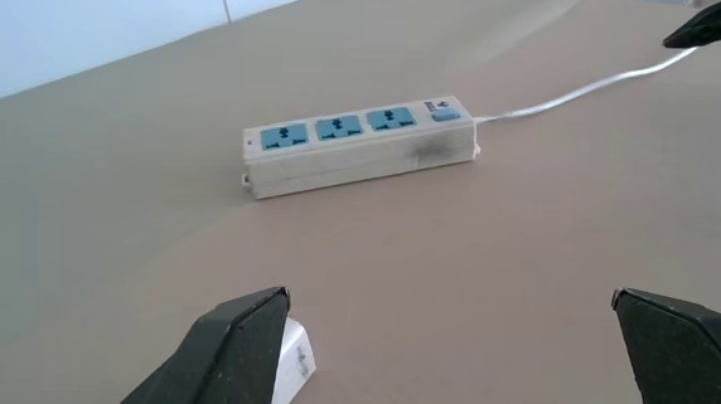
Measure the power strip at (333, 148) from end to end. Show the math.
True size ≈ 17.0 cm
Edges: (245, 165), (475, 123)
Apparent size = √((475 - 245)² + (165 - 123)²) = 234 px
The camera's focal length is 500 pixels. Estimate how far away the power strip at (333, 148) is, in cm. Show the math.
Depth = focal length · true size / apparent size = 500 · 17.0 / 234 = 36.3 cm
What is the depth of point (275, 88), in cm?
50.6
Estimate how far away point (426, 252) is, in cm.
31.7
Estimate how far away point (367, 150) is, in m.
0.36
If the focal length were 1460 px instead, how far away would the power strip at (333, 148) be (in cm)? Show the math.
Depth = focal length · true size / apparent size = 1460 · 17.0 / 234 = 106.1 cm
